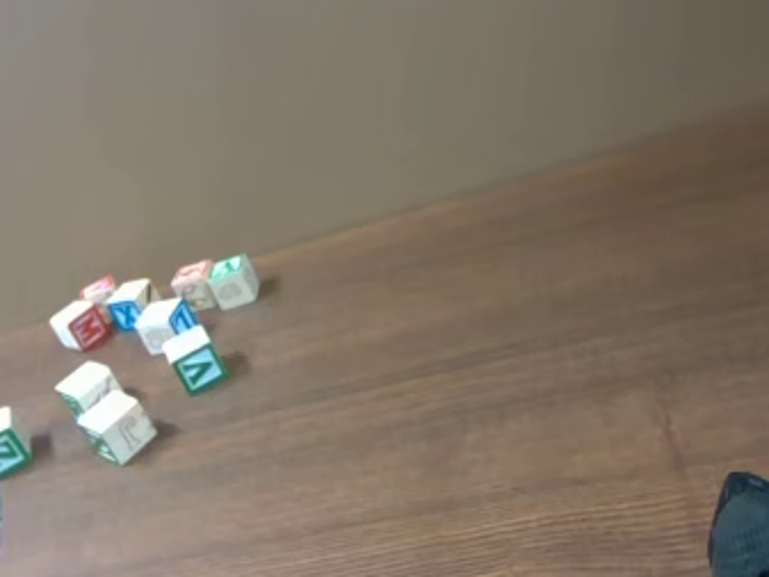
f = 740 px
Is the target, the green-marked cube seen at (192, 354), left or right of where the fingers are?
left
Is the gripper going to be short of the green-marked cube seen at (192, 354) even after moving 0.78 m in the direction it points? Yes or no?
no
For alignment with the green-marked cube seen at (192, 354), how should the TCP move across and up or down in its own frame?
left 0.113 m, down 0.210 m
